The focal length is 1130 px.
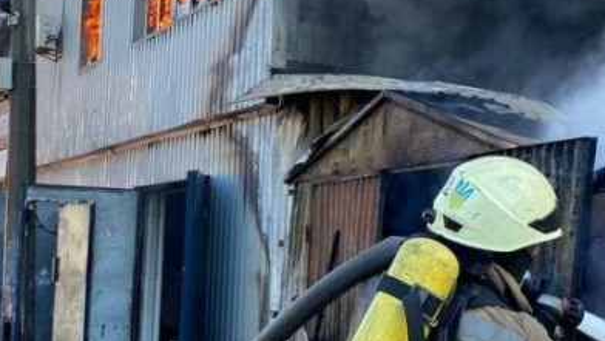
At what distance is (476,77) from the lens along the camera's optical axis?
36.3 ft

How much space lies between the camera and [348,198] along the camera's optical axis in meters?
7.80

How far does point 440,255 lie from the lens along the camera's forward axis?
102 inches

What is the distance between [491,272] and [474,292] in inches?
3.1

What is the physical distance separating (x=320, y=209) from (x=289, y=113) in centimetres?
199

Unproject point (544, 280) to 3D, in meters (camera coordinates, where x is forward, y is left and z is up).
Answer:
(2.82, -0.62, -0.28)

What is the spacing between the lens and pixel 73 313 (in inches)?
541

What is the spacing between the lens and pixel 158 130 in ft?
45.6

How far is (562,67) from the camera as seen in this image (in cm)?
1127

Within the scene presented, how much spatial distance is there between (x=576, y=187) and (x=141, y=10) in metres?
10.4

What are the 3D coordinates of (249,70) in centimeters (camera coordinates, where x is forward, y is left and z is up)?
(1092, 50, 95)

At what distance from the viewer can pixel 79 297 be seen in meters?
13.7

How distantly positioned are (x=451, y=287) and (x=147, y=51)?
12.1 m

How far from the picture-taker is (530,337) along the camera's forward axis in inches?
104

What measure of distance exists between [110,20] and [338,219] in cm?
880

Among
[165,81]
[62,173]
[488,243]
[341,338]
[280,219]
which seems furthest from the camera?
[62,173]

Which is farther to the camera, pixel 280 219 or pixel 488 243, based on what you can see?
pixel 280 219

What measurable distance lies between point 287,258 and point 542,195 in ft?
20.6

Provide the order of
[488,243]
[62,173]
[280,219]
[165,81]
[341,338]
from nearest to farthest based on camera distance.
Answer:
[488,243] < [341,338] < [280,219] < [165,81] < [62,173]

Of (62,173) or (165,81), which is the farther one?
(62,173)

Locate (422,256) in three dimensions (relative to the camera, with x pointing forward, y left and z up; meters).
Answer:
(2.60, -0.28, -0.20)

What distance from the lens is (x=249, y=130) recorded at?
36.5 ft

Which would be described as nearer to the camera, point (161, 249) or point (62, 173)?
point (161, 249)
